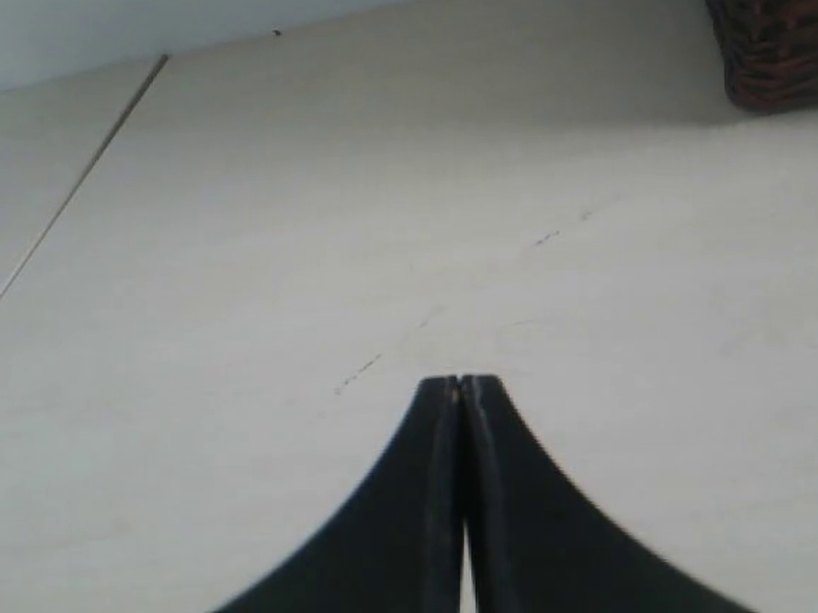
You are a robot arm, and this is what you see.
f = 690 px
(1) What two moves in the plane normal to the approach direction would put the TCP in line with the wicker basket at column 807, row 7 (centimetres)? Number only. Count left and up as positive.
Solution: (-18, 6)
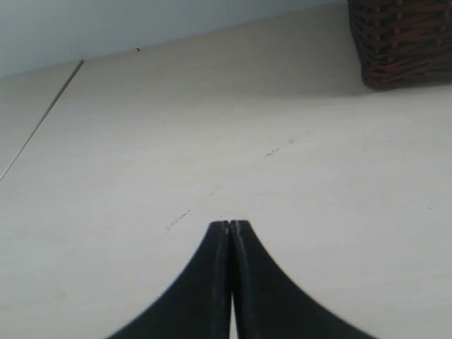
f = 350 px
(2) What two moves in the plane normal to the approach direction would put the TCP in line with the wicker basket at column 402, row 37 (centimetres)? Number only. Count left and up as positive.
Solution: (-18, 6)
